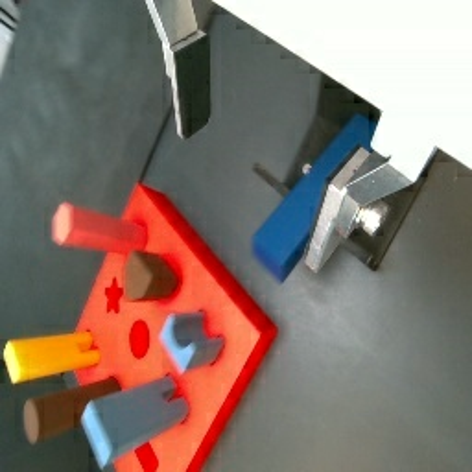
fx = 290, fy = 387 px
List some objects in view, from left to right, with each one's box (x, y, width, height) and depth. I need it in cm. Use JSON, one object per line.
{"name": "yellow block", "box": [4, 332, 96, 52], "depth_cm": 33.0}
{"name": "brown block", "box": [24, 378, 96, 66], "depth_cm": 28.8}
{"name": "red shape sorter board", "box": [76, 184, 201, 288], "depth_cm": 37.6}
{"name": "light blue block", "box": [81, 376, 107, 92], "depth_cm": 24.6}
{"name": "brown block", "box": [124, 251, 55, 50], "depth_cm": 29.6}
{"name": "light blue block", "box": [160, 313, 65, 59], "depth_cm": 27.7}

